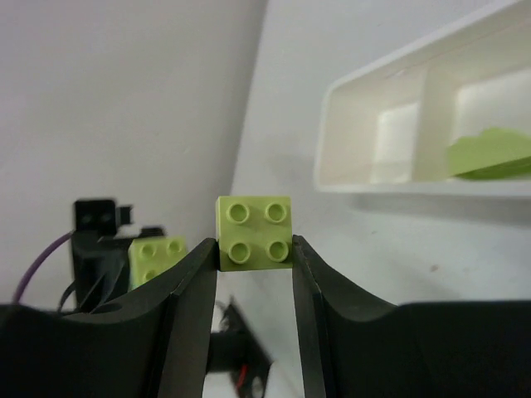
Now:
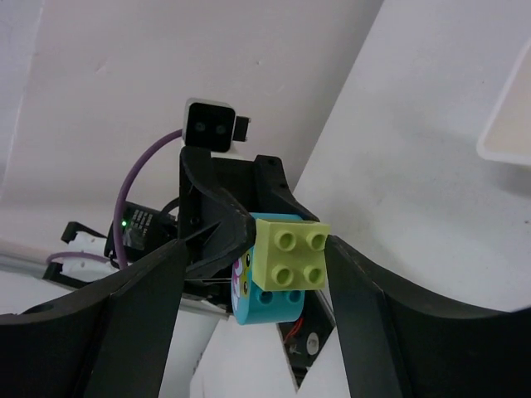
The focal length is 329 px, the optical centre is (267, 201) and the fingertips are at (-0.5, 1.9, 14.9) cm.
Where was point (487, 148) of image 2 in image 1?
[321, 183]
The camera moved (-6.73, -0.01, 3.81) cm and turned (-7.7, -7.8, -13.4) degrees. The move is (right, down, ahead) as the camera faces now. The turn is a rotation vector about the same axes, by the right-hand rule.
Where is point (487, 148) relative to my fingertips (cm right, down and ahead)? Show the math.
Match in image 1: (321, 183)
Lens distortion: small
With the camera's turn undone = (321, 183) rotated by (7.7, 7.8, 13.4) degrees = (377, 156)
Disparity in x = 377 - 487 = -110 px
Pixels from centre = 377 - 267 = 110 px
Depth = (focal length × move right - pixels from centre × move ahead) / disparity = (329 × (-6.73) - 110 × 3.81) / (-110) = (-2214.17 - 419.1) / (-110) = -2633.27 / (-110) = 23.9 cm
Right of the camera ≈ 16.2 cm
Down from the camera ≈ -3.9 cm
From the fingertips = (right, down, depth) - fingertips = (16.2, -3.9, 23.9) - (-0.5, 1.9, 14.9) = (16.7, -5.8, 9.0) cm
Between the fingers? no
